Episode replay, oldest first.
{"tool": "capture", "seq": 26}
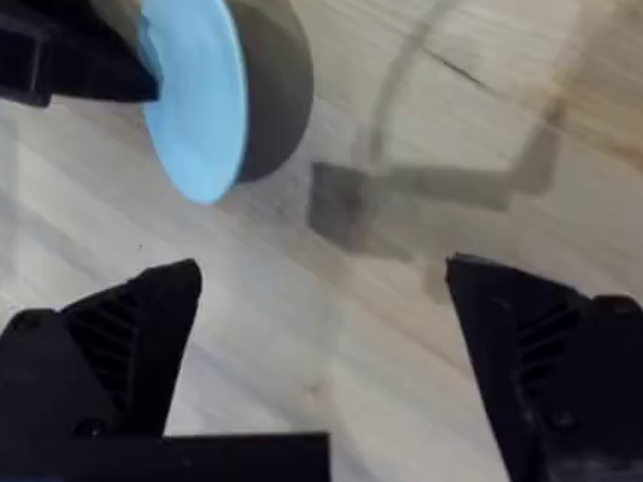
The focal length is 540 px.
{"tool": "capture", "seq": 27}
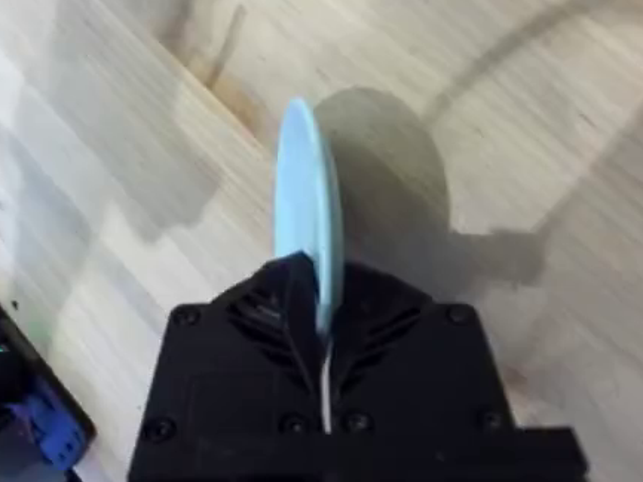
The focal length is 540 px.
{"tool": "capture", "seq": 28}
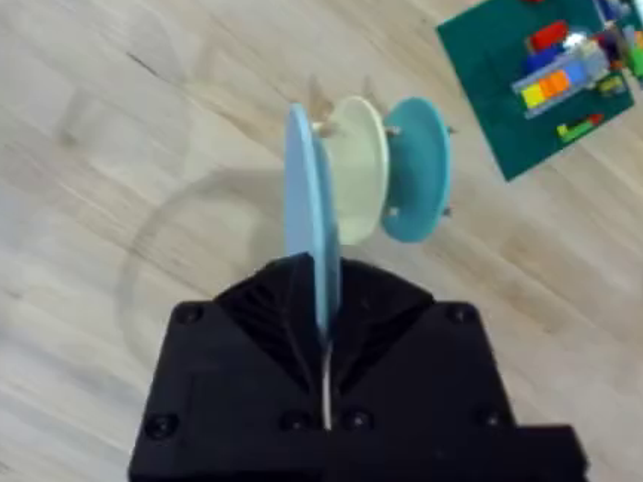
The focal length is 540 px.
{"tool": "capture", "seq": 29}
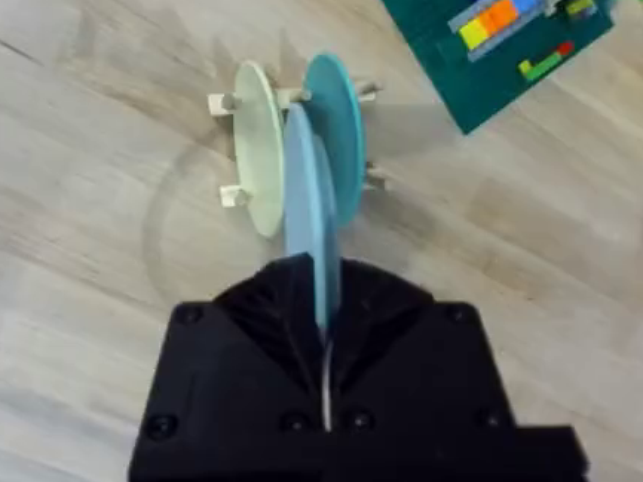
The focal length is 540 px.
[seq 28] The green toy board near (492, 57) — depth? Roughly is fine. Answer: 50 centimetres.
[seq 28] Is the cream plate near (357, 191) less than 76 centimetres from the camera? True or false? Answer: True.
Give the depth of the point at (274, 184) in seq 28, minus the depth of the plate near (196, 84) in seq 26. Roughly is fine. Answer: 21 centimetres.
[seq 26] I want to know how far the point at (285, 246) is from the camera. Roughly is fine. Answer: 31 centimetres.
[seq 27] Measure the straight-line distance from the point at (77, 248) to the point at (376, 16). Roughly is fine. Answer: 26 centimetres.
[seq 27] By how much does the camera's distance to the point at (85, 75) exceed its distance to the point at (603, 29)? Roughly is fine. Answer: 14 centimetres.
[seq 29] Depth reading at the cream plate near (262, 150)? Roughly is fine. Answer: 34 centimetres.
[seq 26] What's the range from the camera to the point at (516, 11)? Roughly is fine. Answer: 23 centimetres.
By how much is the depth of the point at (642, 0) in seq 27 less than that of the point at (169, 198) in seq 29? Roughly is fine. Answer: 24 centimetres.
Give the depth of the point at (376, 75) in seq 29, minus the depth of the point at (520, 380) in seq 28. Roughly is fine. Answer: -12 centimetres.
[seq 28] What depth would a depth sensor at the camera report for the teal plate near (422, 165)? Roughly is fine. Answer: 41 centimetres.
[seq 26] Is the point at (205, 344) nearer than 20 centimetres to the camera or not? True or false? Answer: False.
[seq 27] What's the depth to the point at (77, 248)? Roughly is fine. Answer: 37 centimetres.
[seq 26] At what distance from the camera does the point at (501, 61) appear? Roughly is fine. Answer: 23 centimetres.
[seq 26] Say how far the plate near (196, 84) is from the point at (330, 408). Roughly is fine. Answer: 21 centimetres.
